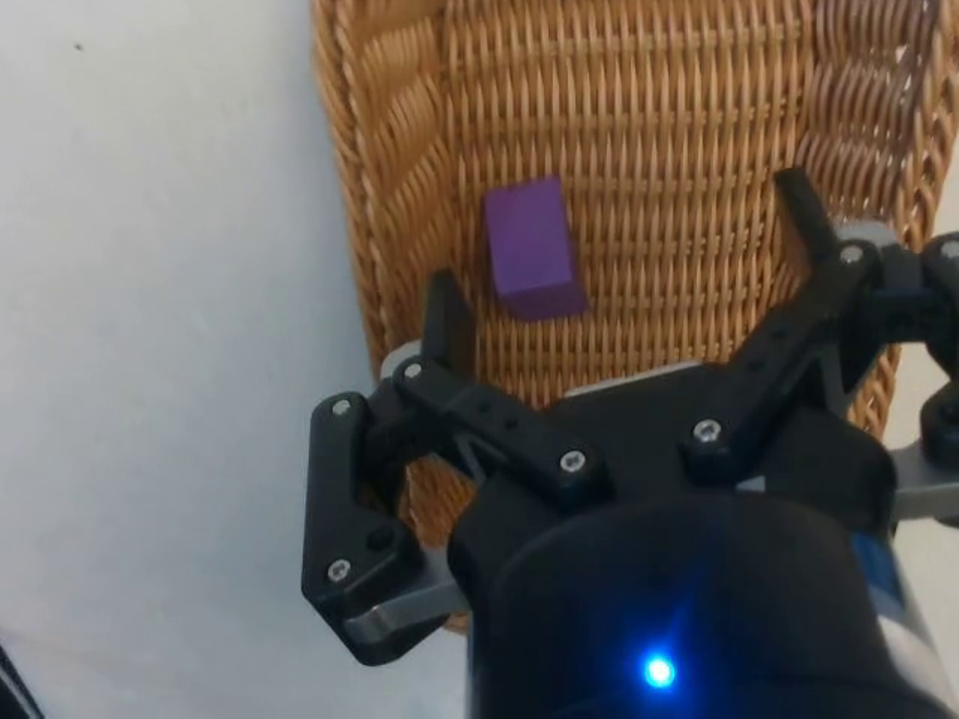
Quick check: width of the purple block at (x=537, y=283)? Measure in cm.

3.1 centimetres

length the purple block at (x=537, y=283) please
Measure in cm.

5.5 centimetres

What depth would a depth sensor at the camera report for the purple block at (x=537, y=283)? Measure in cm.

33.9 centimetres

